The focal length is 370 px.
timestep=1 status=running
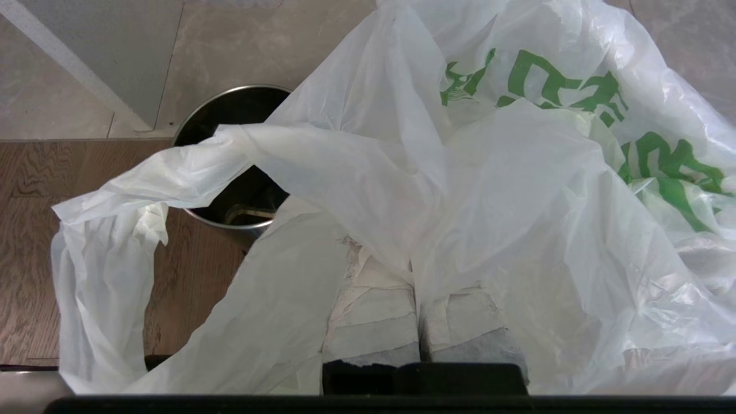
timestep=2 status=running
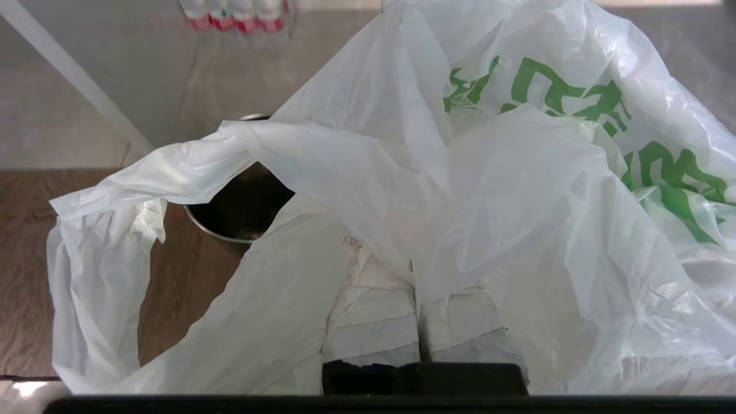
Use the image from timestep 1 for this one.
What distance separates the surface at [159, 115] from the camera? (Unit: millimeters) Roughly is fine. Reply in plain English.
823 mm, roughly.

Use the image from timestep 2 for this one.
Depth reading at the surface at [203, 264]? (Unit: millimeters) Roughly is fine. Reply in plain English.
745 mm, roughly.

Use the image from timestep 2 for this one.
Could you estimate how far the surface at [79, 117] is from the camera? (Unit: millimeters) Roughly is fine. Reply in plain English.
The depth is 928 mm.

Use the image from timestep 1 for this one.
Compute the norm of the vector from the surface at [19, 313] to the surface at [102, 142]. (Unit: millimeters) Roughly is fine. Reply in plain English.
Roughly 368 mm.

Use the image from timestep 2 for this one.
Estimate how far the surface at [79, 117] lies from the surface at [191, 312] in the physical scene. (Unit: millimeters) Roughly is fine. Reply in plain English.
That's roughly 627 mm.

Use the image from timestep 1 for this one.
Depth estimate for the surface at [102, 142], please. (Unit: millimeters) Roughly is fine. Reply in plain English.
About 806 mm.

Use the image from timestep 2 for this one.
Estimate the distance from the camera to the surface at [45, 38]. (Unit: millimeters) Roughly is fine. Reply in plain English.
Looks like 556 mm.

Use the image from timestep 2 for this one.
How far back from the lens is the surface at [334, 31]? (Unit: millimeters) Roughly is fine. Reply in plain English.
Roughly 1045 mm.

